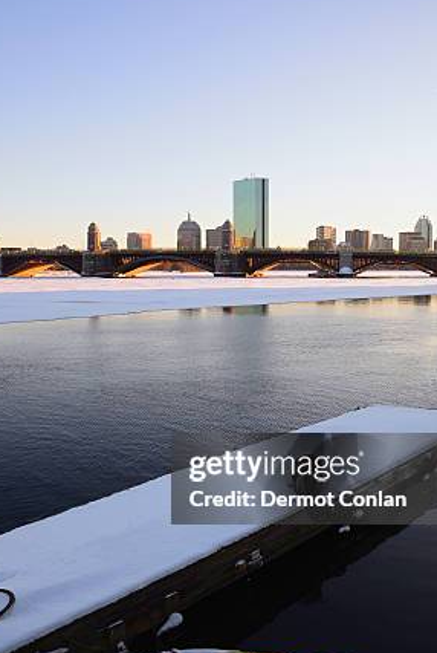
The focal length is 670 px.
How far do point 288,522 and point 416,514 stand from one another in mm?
5512

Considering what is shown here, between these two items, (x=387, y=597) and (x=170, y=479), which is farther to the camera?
(x=170, y=479)

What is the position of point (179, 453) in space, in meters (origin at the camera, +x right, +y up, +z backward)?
(-1.46, -4.81, -25.39)

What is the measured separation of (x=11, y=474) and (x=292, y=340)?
41714 millimetres

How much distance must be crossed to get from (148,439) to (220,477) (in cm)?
766

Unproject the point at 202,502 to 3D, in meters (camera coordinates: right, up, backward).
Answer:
(-0.43, -4.75, -18.11)

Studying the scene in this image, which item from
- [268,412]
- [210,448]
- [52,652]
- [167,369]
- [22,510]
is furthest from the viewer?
[167,369]

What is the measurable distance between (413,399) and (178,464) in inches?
619

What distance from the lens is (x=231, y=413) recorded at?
32.0 m

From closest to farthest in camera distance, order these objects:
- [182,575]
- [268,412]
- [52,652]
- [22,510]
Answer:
[52,652] → [182,575] → [22,510] → [268,412]

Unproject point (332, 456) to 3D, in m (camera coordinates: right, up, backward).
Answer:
(3.75, -4.29, -21.95)

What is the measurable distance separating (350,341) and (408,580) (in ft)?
151

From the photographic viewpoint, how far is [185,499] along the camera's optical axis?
59.9ft

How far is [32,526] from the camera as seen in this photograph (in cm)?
1678

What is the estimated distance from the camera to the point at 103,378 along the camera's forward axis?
41.7 metres

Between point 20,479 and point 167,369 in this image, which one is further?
point 167,369

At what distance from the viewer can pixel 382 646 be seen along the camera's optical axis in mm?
13337

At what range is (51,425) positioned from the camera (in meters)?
29.7

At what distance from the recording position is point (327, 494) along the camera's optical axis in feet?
63.0

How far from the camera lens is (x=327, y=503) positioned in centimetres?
1879

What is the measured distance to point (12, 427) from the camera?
29531mm

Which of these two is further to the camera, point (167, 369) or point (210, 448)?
point (167, 369)

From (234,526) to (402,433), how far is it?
10.3 meters
